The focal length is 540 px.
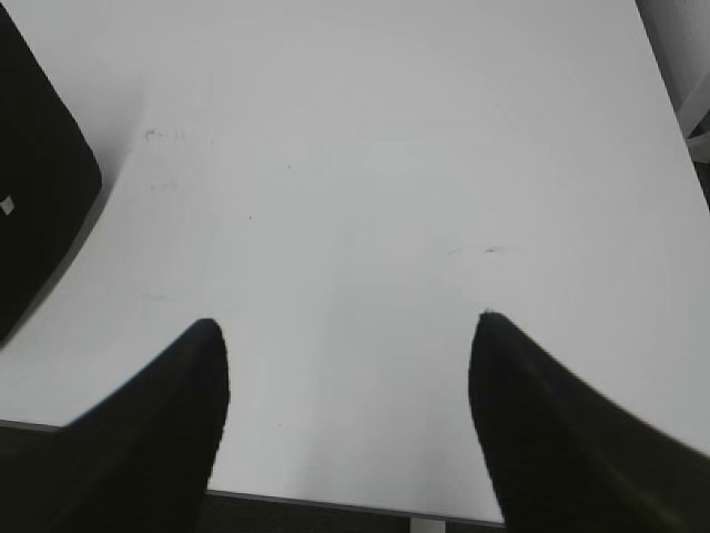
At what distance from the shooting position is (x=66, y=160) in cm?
35.2

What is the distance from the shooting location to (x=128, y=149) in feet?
1.395

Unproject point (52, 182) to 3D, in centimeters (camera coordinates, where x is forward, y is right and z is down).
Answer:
(34.3, -19.0, -4.0)

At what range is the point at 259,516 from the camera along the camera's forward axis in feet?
0.951

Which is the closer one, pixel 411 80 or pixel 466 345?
pixel 466 345

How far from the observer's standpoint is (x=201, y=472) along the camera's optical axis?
0.335 feet

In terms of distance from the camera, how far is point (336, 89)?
18.81 inches

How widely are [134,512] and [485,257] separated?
0.341 m

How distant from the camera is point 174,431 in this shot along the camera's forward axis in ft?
0.290

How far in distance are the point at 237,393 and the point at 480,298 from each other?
0.559 ft

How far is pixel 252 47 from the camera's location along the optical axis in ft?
1.642

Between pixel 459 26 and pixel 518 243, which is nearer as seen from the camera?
pixel 518 243

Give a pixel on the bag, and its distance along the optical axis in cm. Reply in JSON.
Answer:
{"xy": [34, 178], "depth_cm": 33.1}

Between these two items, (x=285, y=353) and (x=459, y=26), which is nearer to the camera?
(x=285, y=353)

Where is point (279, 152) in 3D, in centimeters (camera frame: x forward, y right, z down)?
(43.3, -6.3, -7.5)

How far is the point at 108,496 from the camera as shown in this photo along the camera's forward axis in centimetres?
6.4

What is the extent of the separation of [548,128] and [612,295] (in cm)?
16.2

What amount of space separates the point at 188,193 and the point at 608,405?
36.7 centimetres
